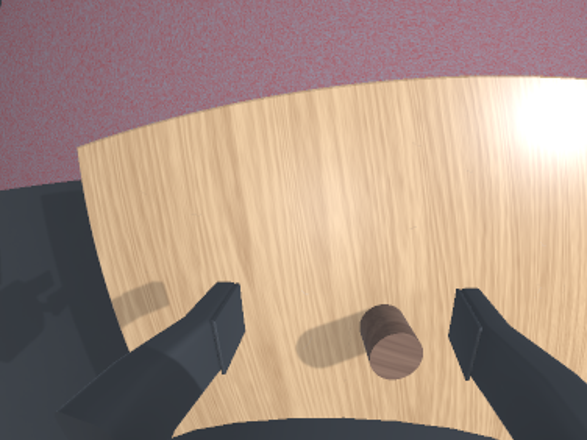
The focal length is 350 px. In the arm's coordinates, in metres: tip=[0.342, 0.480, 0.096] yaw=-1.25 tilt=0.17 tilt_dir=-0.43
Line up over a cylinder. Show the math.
Cylinder: pixel (389, 342)
Going straight down, the gripper lands at: (325, 228)
Gap right in the image ≈ 0.042 m
Gap up in the image ≈ -0.070 m
Image right, in the arm's axes = (cos(yaw), sin(yaw)) = (cos(-1.25), sin(-1.25)) = (0.315, -0.949)
Image up, in the arm's axes = (-sin(yaw), cos(yaw)) = (0.949, 0.315)
Move = gap right × image right + gap up × image up = 0.042 × (0.315, -0.949) + (-0.070) × (0.949, 0.315) = (-0.053, -0.062) m
New position = tip + move = (0.342, 0.480) + (-0.053, -0.062) = (0.289, 0.418) m
Length of the move = √((-0.053)² + (-0.062)²) = 0.082 m
Lined up already (within 0.02 m)? 0.082 ≥ 0.02, so no
